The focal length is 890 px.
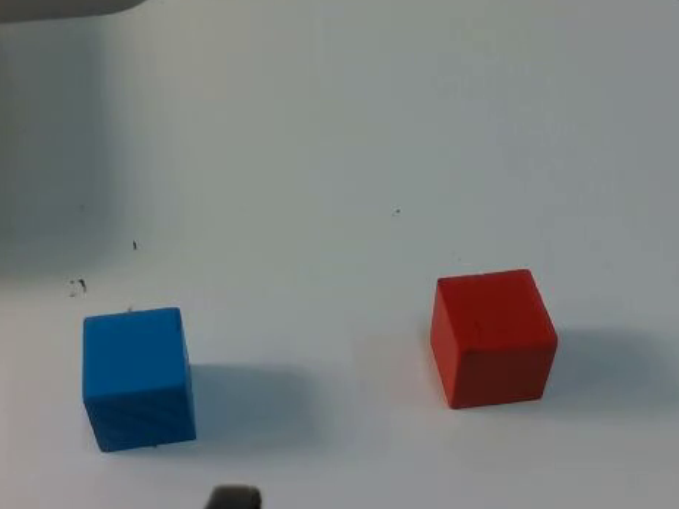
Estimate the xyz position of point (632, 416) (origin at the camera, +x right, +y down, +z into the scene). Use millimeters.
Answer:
(149, 83, 461)

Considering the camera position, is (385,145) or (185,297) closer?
(185,297)

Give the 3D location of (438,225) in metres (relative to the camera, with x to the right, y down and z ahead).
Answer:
(0.061, -0.018, 0.560)

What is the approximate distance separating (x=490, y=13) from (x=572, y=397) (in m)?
0.368

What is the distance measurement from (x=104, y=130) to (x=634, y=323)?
372 mm

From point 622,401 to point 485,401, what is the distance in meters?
0.071

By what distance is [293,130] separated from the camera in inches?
24.68

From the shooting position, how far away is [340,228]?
558mm

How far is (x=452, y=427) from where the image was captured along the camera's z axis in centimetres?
45.6

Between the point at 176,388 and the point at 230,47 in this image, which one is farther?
the point at 230,47

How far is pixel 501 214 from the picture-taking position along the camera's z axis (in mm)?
567

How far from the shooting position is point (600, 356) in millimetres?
488

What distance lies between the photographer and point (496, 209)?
0.569 m

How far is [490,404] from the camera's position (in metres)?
0.463

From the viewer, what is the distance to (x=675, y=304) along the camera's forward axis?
514mm

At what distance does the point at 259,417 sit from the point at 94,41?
383mm

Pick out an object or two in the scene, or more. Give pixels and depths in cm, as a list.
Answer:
- red cube (495, 338): 43.1 cm
- blue cube (136, 376): 41.6 cm
